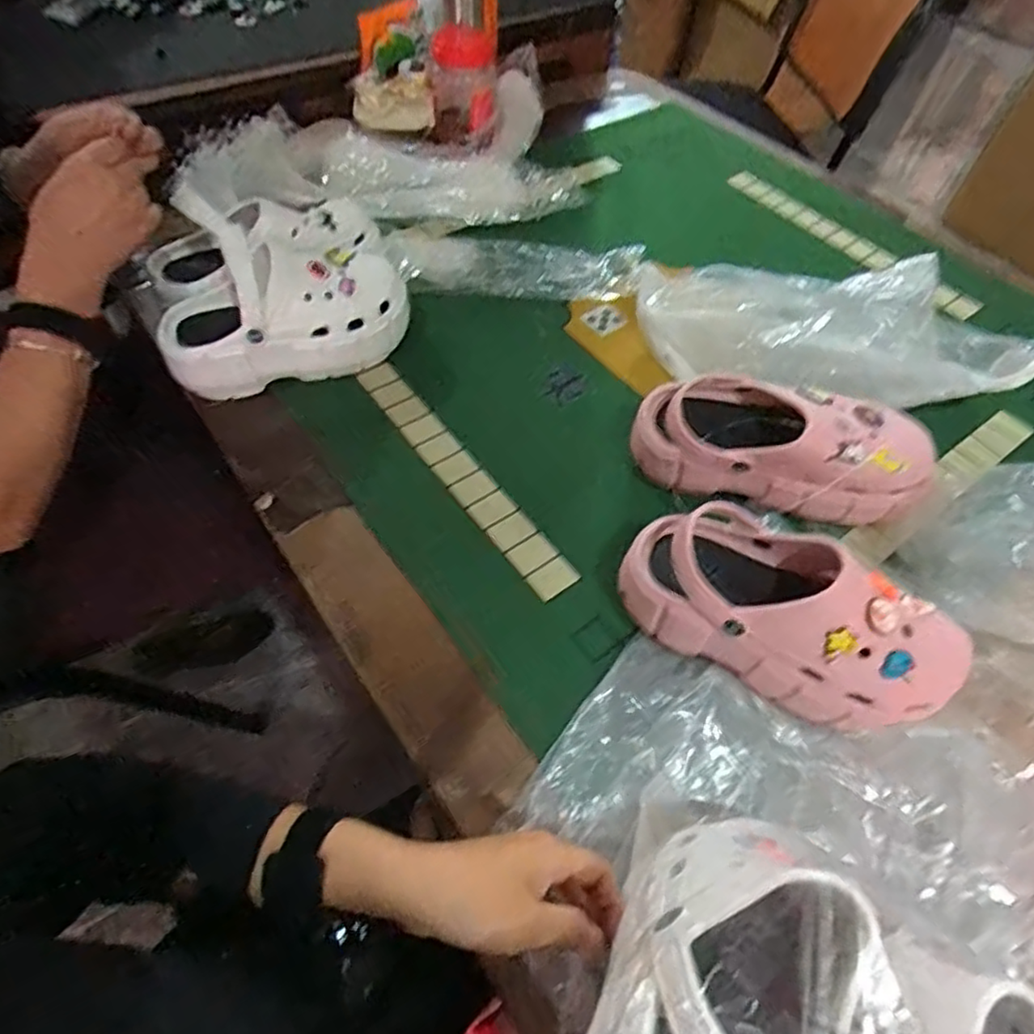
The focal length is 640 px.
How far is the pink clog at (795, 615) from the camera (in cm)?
49.6
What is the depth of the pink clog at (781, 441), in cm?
59.0
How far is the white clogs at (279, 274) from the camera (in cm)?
69.4
